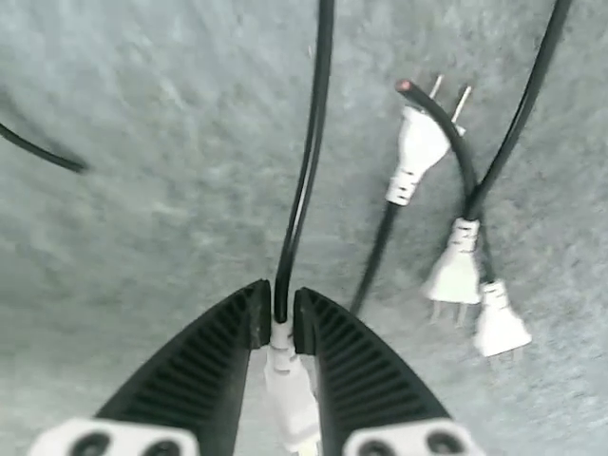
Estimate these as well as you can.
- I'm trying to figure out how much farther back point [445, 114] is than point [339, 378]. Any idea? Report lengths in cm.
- Around 8.6 cm
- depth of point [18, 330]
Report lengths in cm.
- Around 19.2 cm
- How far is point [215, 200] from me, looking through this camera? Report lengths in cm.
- Around 18.3 cm
